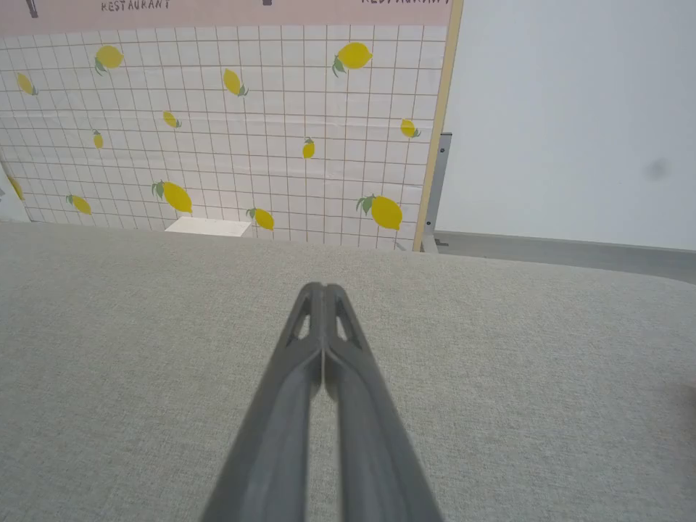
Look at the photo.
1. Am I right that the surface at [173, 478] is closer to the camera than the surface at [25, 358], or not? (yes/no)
yes
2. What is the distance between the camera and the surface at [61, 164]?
96.5 centimeters
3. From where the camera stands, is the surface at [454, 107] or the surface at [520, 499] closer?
the surface at [520, 499]
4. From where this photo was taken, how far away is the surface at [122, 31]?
77.1 centimeters
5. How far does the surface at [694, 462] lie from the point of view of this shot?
22.9 centimeters
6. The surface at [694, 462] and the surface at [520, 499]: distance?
12.1 centimeters
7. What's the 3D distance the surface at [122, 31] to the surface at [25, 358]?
85.1 centimeters
